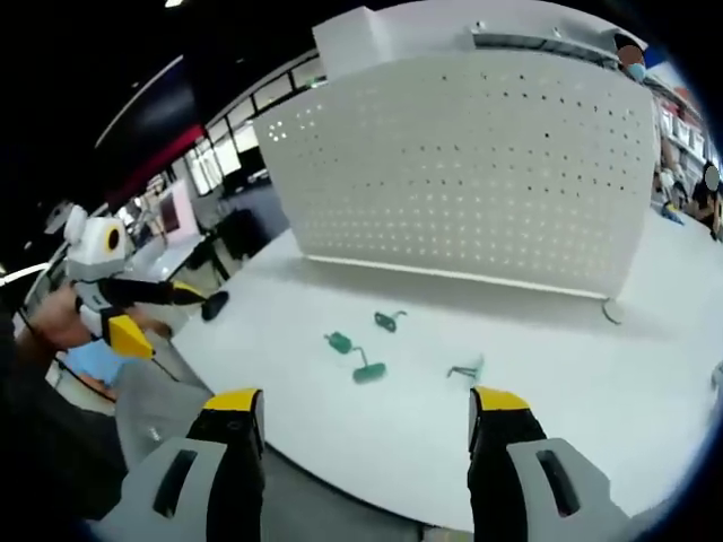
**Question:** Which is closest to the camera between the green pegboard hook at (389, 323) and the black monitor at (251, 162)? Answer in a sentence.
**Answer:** That would be the green pegboard hook.

